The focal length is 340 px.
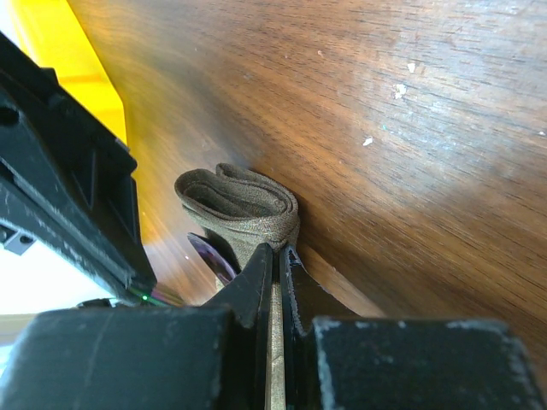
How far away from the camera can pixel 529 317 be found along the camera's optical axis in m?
0.09

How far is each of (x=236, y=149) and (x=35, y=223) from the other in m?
0.10

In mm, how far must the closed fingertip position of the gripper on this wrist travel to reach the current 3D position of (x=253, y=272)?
42

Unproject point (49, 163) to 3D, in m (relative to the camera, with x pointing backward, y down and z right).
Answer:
(-0.125, -0.018, -0.086)

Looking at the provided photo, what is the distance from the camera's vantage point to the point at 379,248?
12.1cm

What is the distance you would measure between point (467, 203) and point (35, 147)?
0.15 metres

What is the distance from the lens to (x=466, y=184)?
87mm

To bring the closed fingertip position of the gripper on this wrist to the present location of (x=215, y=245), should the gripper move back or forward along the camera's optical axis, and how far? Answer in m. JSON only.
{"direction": "forward", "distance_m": 0.042}

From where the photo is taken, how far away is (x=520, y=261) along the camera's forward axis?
83 millimetres

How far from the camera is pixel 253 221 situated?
140 mm

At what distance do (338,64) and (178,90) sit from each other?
14.6cm

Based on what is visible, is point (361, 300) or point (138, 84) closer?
point (361, 300)

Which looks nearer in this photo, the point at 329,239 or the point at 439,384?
the point at 439,384

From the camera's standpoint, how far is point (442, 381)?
3.0cm

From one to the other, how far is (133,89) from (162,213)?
133mm

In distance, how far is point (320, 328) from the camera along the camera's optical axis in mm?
34

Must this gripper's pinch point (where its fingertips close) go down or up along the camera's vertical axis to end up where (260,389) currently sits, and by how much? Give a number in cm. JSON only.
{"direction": "down", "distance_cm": 1.8}

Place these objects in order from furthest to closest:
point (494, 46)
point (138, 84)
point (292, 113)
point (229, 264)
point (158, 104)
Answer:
point (138, 84)
point (158, 104)
point (229, 264)
point (292, 113)
point (494, 46)

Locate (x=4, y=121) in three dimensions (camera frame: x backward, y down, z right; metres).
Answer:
(-0.123, -0.033, -0.102)

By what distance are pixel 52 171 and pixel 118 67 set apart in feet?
0.80

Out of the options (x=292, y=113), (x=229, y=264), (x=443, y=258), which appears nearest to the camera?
(x=443, y=258)

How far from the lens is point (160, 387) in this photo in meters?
0.03

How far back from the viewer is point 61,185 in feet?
0.41

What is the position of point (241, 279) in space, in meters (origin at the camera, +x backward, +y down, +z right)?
(-0.101, 0.021, -0.012)

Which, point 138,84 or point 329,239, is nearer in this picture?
point 329,239

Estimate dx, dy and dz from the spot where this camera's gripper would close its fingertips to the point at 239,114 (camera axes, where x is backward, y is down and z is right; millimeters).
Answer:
(-19, -66, -19)

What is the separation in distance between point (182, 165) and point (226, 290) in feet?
0.63
